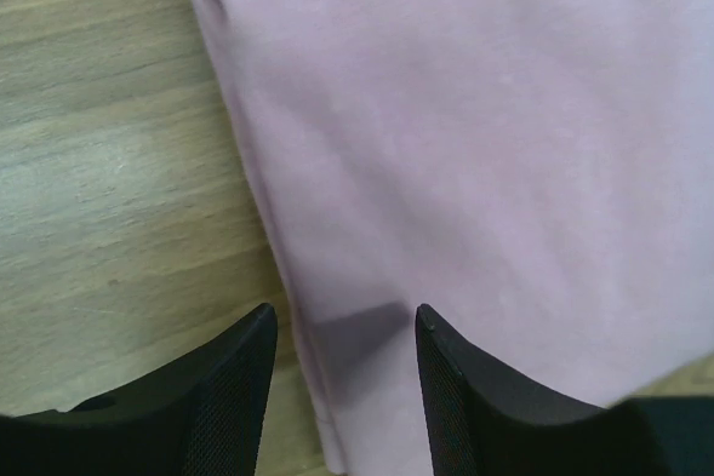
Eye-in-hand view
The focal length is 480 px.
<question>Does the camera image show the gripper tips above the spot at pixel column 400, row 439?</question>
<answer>Yes.</answer>
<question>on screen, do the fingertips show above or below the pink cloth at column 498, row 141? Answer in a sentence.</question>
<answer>In the image, the fingertips are below the pink cloth at column 498, row 141.</answer>
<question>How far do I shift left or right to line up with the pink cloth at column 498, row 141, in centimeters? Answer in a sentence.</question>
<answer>The lateral move that lines the hand up with the pink cloth at column 498, row 141 is 5.2 cm right.</answer>
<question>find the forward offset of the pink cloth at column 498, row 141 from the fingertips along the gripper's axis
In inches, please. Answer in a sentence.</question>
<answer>Along the gripper's pointing direction, the pink cloth at column 498, row 141 lies ahead of the fingertips by 2.0 in.</answer>
